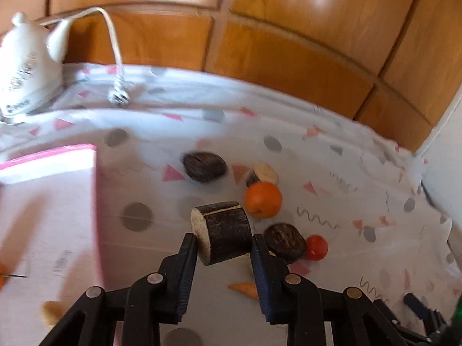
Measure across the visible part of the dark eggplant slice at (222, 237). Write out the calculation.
Physical size ~ 3.2 cm
Edge pixels: (212, 204), (230, 259)
Apparent size = sqrt((230 - 212)**2 + (259 - 204)**2) = 58 px
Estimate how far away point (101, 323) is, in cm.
4.9
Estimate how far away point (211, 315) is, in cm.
14.2
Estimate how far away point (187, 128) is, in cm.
26.7
